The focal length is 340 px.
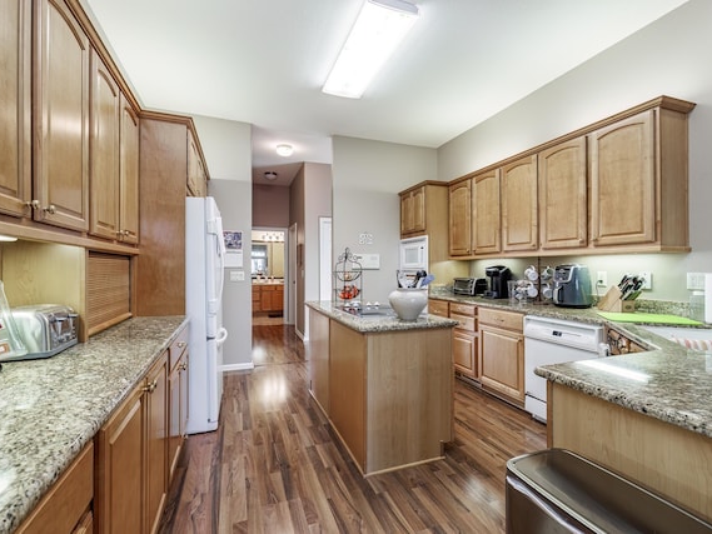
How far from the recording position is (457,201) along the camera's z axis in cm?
401

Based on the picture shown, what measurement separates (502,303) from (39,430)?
314 cm

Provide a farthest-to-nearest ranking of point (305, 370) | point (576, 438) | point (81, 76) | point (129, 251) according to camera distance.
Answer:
point (305, 370), point (129, 251), point (81, 76), point (576, 438)

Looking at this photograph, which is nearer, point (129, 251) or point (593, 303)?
point (129, 251)

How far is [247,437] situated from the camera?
2.43m

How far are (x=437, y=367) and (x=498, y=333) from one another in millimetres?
1111

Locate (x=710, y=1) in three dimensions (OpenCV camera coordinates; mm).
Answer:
(2187, -1637, 2023)

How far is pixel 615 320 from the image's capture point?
2.06 metres

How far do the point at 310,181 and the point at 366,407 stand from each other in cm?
448

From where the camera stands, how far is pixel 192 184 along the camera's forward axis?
2686 mm

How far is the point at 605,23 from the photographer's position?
231 centimetres

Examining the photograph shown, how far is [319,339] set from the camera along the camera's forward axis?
288cm

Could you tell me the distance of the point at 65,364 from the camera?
125 cm

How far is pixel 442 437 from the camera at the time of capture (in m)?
2.10

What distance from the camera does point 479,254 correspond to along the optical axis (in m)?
3.65

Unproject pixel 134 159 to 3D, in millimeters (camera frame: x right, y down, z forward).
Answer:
(-1465, -714, 2301)

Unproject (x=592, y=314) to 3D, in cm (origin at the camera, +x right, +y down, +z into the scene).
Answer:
(163, 33, 229)

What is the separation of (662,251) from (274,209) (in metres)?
6.40

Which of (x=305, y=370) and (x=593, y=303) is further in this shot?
(x=305, y=370)

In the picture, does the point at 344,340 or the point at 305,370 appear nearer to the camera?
the point at 344,340

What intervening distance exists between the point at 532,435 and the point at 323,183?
15.4 ft

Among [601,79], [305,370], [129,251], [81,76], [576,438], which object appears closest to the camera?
[576,438]

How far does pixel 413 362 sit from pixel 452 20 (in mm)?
2301
